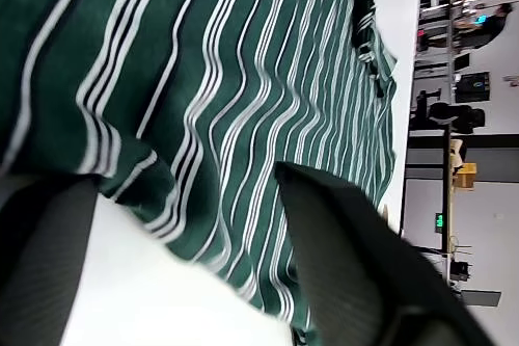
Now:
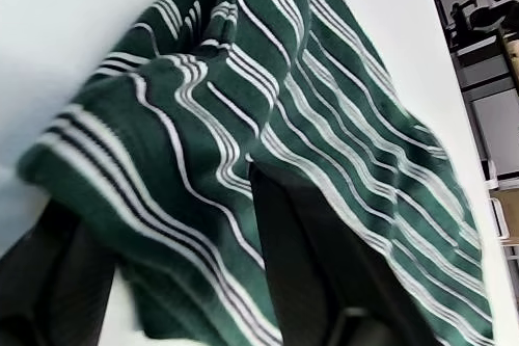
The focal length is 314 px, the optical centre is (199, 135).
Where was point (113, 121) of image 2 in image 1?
moved
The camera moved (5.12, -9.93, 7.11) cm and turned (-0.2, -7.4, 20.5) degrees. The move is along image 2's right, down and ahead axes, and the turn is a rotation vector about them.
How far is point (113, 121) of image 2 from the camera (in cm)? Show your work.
Same point in image 1: it moved, so can't triangulate
Depth ~ 8.6 cm
